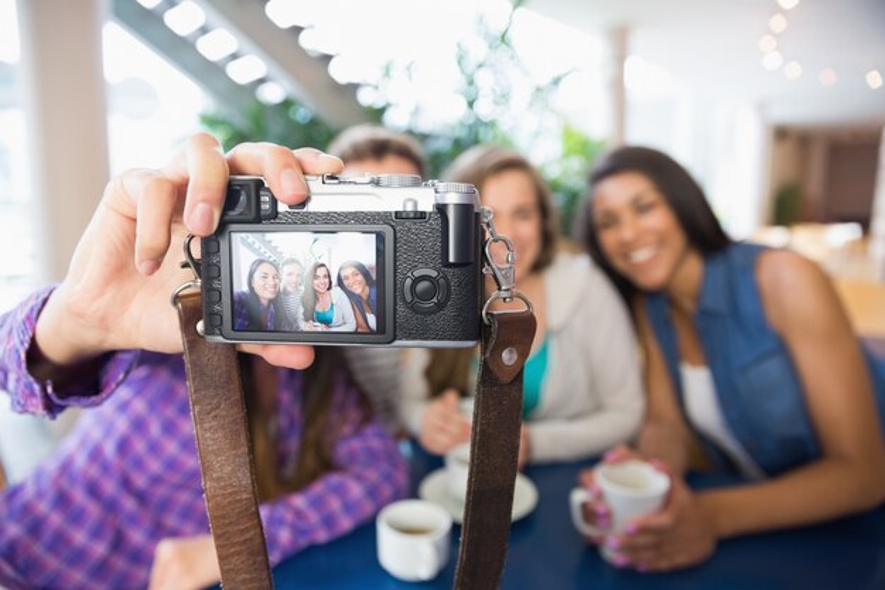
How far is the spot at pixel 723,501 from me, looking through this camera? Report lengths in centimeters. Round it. 92cm.
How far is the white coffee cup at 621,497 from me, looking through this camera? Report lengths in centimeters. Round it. 85cm.
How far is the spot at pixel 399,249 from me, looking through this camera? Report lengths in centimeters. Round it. 59cm.
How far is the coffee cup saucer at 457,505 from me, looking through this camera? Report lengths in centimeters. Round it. 95cm.
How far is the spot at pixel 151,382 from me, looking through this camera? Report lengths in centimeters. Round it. 102cm.
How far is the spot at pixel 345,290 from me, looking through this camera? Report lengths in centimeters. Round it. 59cm.
